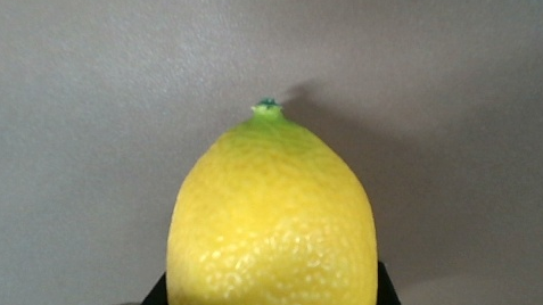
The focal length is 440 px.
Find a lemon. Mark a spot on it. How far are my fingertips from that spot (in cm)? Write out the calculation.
Where the fingertips would meet: at (278, 293), depth ≈ 16.4 cm
Lemon: at (271, 253), depth ≈ 10.4 cm
Forward = object depth − fingertip depth = 10.4 − 16.4 = -6.0 cm
Right of the fingertips ≈ 0.2 cm
Down from the fingertips ≈ -3.2 cm
Distance = √(forward² + right² + down²) = √((-6.0)² + 0.2² + (-3.2)²) = 6.8 cm
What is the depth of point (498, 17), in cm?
14.2
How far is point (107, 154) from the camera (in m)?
0.164
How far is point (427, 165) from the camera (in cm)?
15.6
